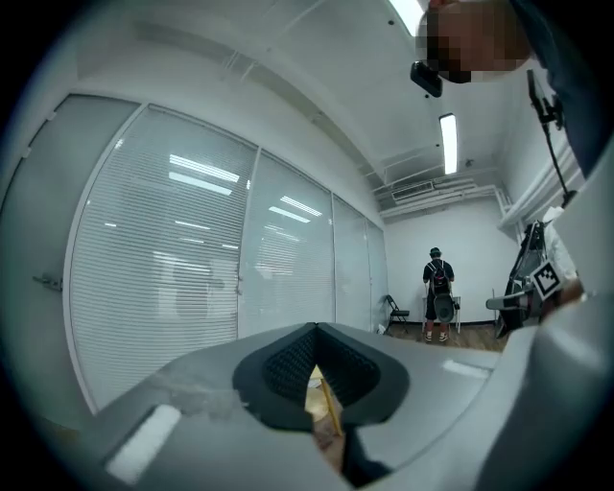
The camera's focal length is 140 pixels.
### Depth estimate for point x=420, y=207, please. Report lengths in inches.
111.0 inches

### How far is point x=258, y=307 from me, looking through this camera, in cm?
106.5 centimetres

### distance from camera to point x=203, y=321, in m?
0.758 metres

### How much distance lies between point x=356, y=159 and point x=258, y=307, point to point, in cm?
322.3 centimetres

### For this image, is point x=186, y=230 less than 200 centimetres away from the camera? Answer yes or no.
yes

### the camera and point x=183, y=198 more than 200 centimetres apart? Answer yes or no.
no

